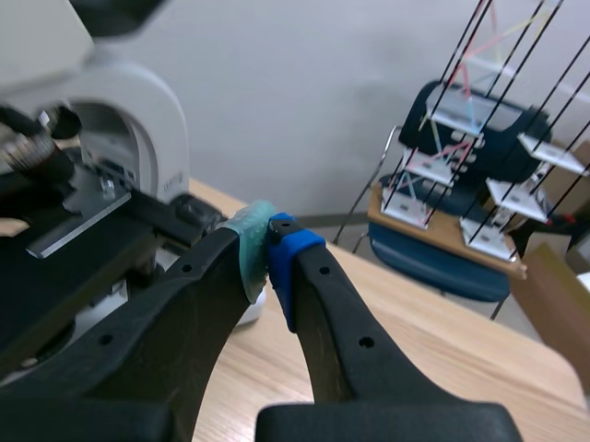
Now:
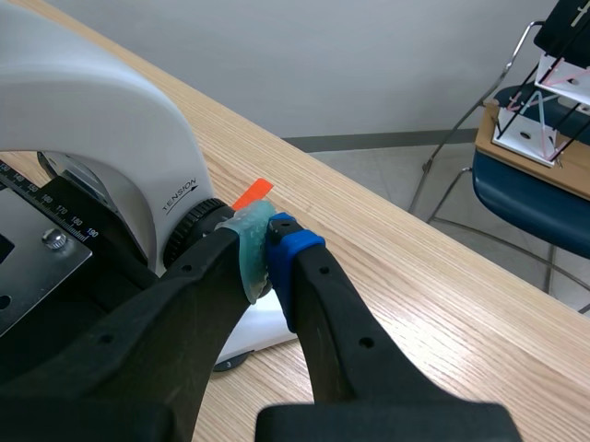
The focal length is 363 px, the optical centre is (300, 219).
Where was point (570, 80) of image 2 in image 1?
[424, 164]
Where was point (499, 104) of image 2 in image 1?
[382, 185]
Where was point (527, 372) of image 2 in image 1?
[421, 340]
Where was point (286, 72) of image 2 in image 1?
[206, 162]
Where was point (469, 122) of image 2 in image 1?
[362, 205]
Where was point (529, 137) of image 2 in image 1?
[407, 209]
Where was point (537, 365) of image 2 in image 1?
[427, 335]
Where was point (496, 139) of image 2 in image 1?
[383, 211]
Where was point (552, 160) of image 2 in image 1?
[425, 225]
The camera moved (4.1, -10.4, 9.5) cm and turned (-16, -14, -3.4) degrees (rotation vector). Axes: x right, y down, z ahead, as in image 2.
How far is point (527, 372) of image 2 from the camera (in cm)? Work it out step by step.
In image 1: (421, 340)
Lens distortion: small
With the camera's turn undone = (421, 340) rotated by (16, 14, 3.4) degrees = (515, 251)
Disparity in y = 251 - 372 = -121 px
Pixels from centre = 251 - 219 = 32 px
Depth = (focal length * move down - pixels from centre * move ahead) / disparity = (363 * (-10.4) - 32 * 9.5) / (-121) = (-3775.2 - 304) / (-121) = -4079.2 / (-121) = 33.7 cm
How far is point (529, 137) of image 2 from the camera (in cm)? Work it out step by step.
In image 1: (407, 209)
Lens distortion: small
With the camera's turn undone = (407, 209) rotated by (16, 14, 3.4) degrees = (526, 107)
Disparity in y = 107 - 137 = -30 px
Pixels from centre = 107 - 219 = -112 px
Depth = (focal length * move down - pixels from centre * move ahead) / disparity = (363 * (-10.4) - (-112) * 9.5) / (-30) = (-3775.2 - (-1064)) / (-30) = -2711.2 / (-30) = 90.4 cm
